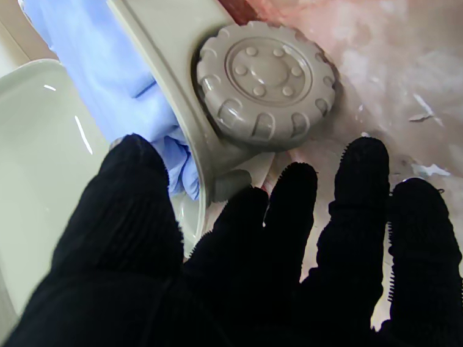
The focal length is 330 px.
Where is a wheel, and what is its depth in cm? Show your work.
Position in the image: (266, 84)
Endpoints: (217, 35), (309, 130)
Size in pixels = sqrt((309 - 217)^2 + (130 - 35)^2) = 132 px
Real size: about 5.1 cm
Depth = focal length * real size / size in pixels = 330 * 5.1 / 132 = 12.7 cm
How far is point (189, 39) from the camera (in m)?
0.14
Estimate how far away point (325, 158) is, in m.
0.17
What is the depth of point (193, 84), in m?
0.13
